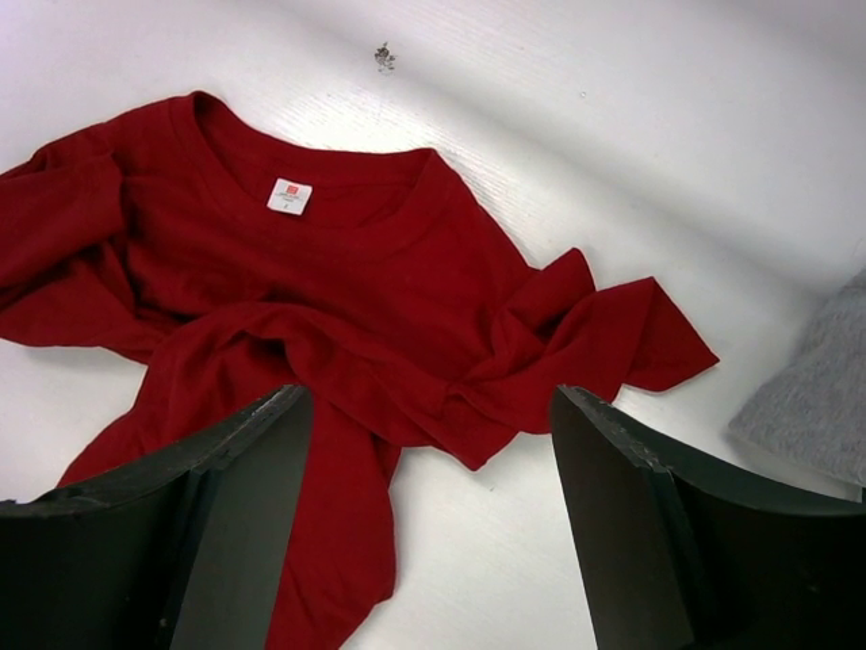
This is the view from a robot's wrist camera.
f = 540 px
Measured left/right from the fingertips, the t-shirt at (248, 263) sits 118mm left.
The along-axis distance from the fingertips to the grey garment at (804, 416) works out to 63mm.
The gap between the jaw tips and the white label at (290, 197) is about 262mm.
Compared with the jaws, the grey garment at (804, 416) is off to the right.
